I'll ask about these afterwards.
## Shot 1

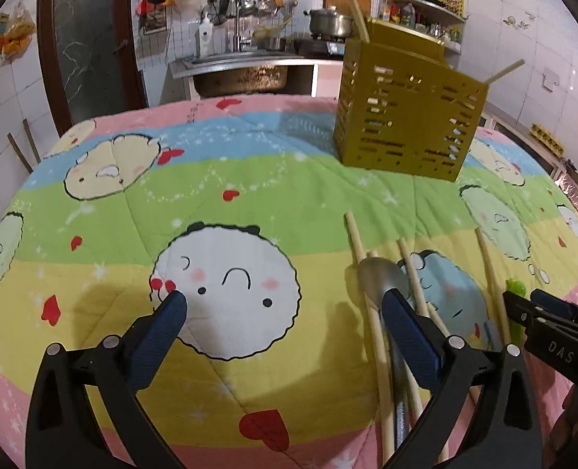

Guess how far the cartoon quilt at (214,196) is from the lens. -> 18.9 centimeters.
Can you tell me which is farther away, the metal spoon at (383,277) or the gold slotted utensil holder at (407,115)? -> I'd go with the gold slotted utensil holder.
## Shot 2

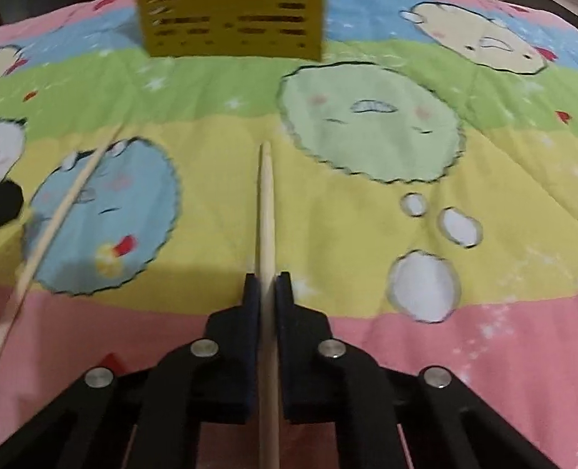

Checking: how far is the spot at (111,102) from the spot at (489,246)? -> Best guess: 25.0 centimeters.
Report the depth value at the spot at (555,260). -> Somewhere near 13.1 centimeters.
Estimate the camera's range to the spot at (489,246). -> Close to 13.9 centimeters.
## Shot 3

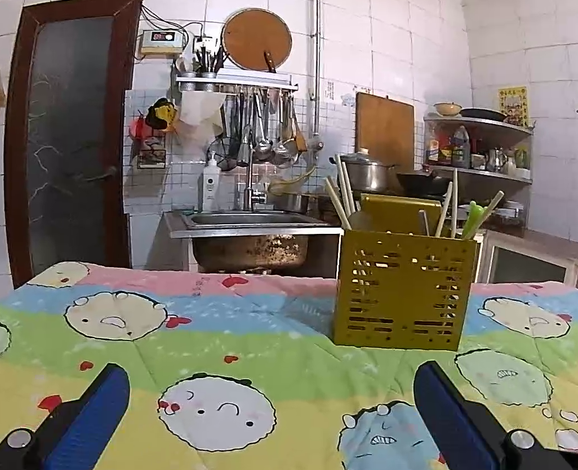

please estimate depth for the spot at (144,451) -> Maybe 18.7 centimeters.
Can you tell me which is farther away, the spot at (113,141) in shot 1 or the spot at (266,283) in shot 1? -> The spot at (113,141) in shot 1, I'd say.
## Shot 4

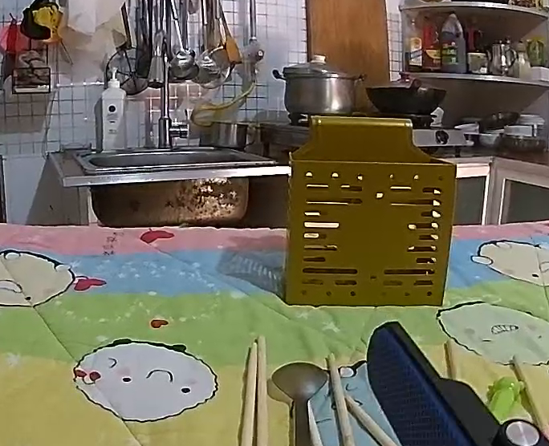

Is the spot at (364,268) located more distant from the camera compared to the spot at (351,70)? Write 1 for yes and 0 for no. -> 0
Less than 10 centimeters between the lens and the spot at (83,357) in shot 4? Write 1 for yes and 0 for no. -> 0
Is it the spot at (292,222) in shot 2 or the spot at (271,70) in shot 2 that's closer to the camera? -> That's the spot at (292,222) in shot 2.
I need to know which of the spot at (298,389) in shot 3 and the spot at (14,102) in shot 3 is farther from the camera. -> My answer is the spot at (14,102) in shot 3.
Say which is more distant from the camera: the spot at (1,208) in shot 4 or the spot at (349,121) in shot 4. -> I'd go with the spot at (1,208) in shot 4.
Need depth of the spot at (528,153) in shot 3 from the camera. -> It's 183.3 centimeters away.
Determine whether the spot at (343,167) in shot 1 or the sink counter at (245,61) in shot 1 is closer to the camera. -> The closer one is the spot at (343,167) in shot 1.
